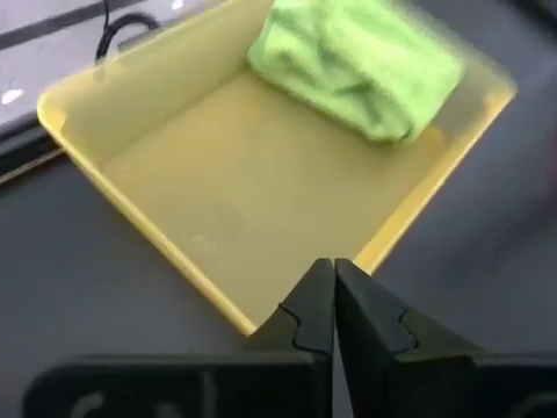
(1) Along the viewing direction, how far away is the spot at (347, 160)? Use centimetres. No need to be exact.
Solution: 30 centimetres
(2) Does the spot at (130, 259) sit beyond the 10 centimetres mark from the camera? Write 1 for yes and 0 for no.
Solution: 1
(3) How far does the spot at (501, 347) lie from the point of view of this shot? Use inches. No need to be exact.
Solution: 10 inches
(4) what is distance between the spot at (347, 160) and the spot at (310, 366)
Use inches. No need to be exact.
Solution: 11 inches
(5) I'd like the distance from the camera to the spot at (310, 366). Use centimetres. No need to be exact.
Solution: 3 centimetres
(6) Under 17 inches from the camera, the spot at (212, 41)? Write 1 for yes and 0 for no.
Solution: 1
